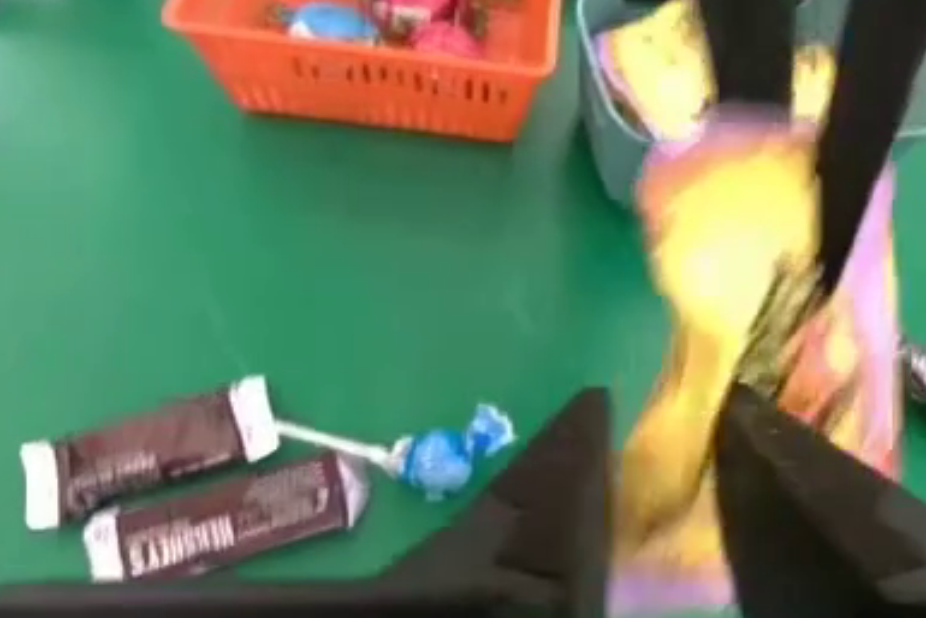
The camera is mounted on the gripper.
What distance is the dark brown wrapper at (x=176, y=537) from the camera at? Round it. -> around 10 inches
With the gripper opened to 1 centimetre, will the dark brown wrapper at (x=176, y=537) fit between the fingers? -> no
